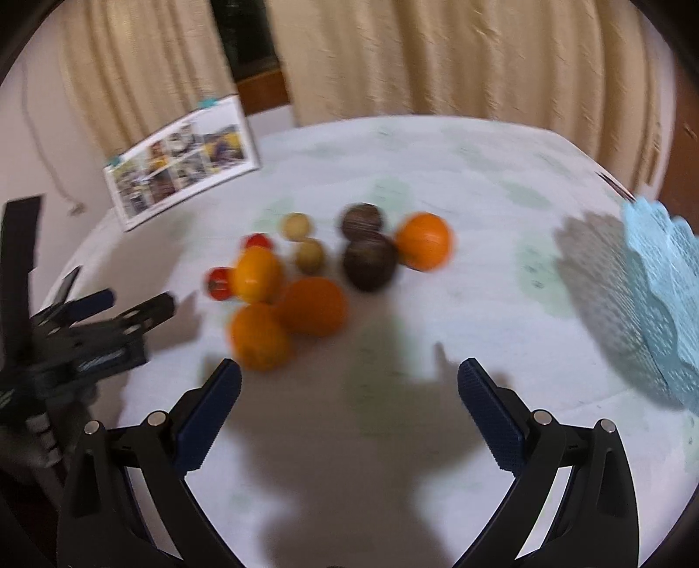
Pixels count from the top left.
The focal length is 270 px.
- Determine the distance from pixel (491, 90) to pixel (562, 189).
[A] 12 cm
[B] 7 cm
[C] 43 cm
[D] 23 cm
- [C] 43 cm
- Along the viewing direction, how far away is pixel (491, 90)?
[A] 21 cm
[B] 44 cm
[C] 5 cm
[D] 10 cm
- [B] 44 cm
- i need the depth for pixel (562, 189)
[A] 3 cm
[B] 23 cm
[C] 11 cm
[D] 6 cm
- [B] 23 cm
